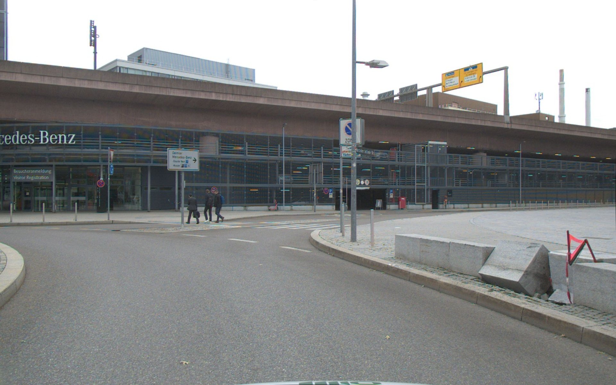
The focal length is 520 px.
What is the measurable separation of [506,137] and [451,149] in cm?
990

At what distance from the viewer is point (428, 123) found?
66091mm

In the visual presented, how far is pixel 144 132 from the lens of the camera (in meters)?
52.9

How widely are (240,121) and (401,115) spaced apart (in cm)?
1913

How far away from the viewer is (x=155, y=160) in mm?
45749

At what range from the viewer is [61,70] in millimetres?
43368

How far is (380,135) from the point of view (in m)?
64.6

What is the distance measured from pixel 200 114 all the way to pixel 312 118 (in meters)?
13.2

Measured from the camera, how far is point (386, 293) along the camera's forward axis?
827 centimetres

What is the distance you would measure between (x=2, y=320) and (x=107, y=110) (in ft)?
153

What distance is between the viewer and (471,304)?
7.58m

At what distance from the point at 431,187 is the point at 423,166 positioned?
2.62 m

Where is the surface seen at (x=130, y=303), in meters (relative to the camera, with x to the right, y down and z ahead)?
(-2.51, 1.50, 7.11)

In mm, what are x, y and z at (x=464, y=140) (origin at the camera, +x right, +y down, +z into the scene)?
(21033, -6524, 72072)

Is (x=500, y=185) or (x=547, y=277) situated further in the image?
(x=500, y=185)

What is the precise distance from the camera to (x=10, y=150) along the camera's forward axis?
43.8 m

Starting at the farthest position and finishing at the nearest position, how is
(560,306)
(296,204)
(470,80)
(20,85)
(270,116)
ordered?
(470,80)
(270,116)
(296,204)
(20,85)
(560,306)

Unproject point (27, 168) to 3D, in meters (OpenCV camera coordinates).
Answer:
(-24.79, -1.69, 45.00)

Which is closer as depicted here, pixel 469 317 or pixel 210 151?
pixel 469 317

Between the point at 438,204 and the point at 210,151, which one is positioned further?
the point at 438,204

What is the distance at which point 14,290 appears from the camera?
7.32 metres

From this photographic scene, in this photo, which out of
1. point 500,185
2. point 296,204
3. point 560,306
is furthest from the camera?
point 500,185

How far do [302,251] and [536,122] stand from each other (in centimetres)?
6902
